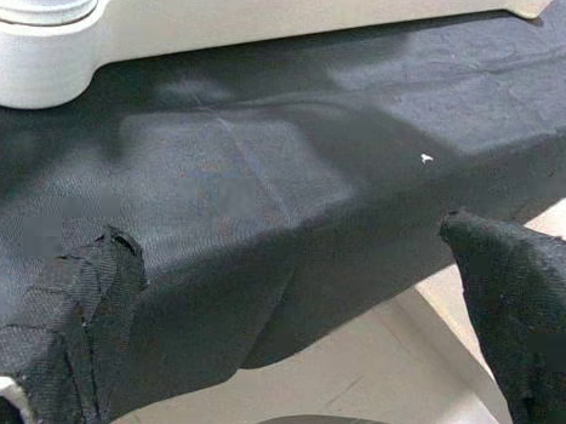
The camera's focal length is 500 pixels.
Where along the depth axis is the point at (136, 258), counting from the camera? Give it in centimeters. Its depth is about 10.0 centimetres.
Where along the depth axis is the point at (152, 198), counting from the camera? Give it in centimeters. Its depth is about 17.5 centimetres.
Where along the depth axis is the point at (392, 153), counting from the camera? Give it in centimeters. Its depth is about 24.1 centimetres.
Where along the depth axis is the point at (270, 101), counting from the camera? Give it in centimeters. Its depth is about 23.1 centimetres.
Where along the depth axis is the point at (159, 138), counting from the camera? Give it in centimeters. Its depth is about 19.2 centimetres.
